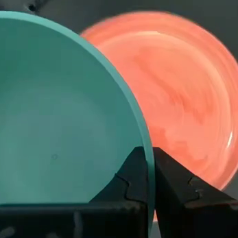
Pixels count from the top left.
distance camera to the plate at (189, 112) (cm)	28
deeper object, the surface at (92, 103) vs the surface at (234, 130)	surface at (234, 130)
the surface at (82, 32) compared to the surface at (38, 44), nearer	surface at (38, 44)
3D distance between the surface at (116, 143) and the plate at (189, 112) (cm)	18
nearer to lens (the surface at (224, 40) / the surface at (116, 143))	surface at (116, 143)
measured depth of the surface at (95, 40) (cm)	30
spatial distance the surface at (92, 103) to the surface at (234, 130) (cm)	21
